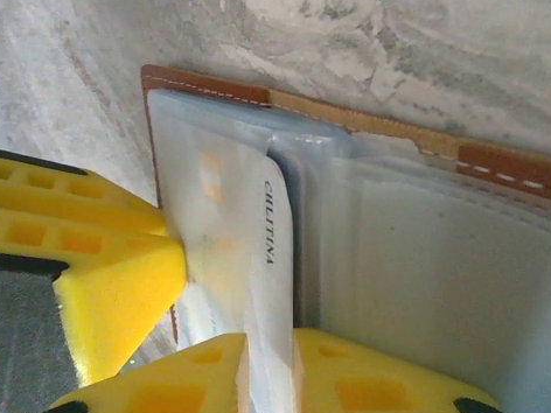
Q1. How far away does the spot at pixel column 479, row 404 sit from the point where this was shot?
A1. 64 millimetres

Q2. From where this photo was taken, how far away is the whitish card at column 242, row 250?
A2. 99 millimetres

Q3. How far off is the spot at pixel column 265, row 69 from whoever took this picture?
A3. 92 millimetres

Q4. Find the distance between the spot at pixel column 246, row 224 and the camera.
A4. 94 millimetres

